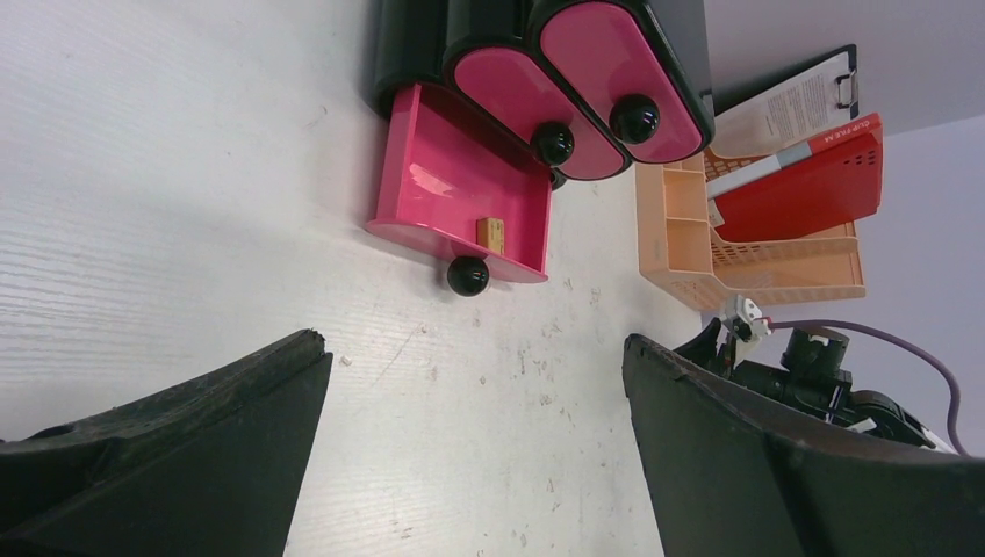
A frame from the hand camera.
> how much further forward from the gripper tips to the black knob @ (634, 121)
roughly 0.188 m
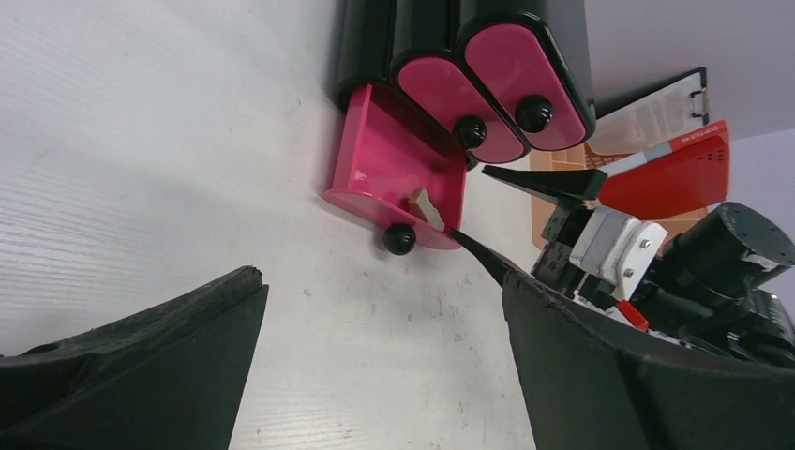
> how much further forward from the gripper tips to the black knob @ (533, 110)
roughly 0.196 m
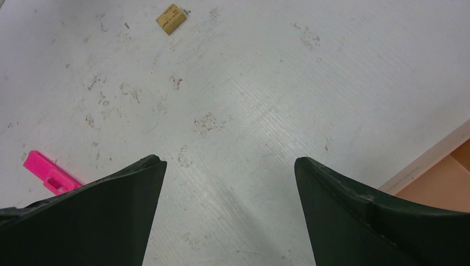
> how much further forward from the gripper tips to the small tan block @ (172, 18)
roughly 0.219 m
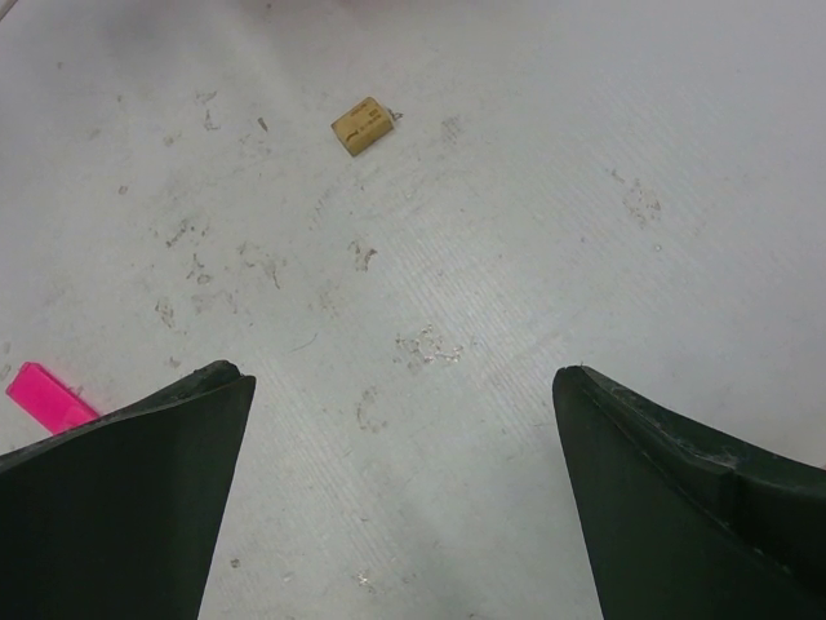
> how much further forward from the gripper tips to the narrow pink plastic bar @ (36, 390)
roughly 0.107 m
